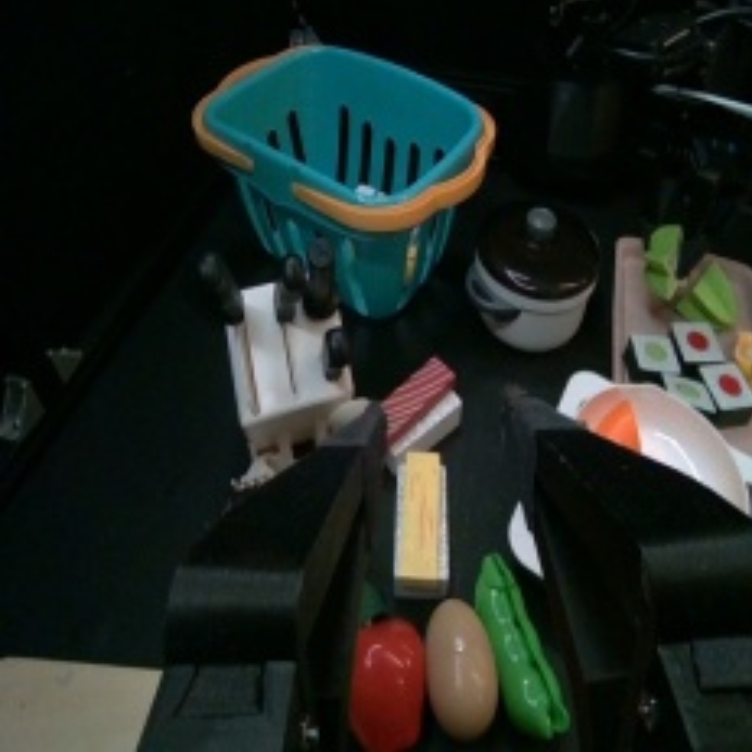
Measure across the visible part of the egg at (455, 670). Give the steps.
Physical size ≈ 4.2 cm
Edges: (428, 670), (496, 670)
Size in the image = 496 − 428 = 68 px
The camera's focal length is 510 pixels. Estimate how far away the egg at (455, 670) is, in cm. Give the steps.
Depth = focal length × physical size ÷ size in the image = 510 × 4.2 ÷ 68 = 31.5 cm
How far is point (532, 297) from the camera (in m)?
0.47
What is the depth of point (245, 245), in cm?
60.5
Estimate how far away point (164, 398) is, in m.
0.48
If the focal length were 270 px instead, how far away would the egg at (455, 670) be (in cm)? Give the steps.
Depth = focal length × physical size ÷ size in the image = 270 × 4.2 ÷ 68 = 16.7 cm
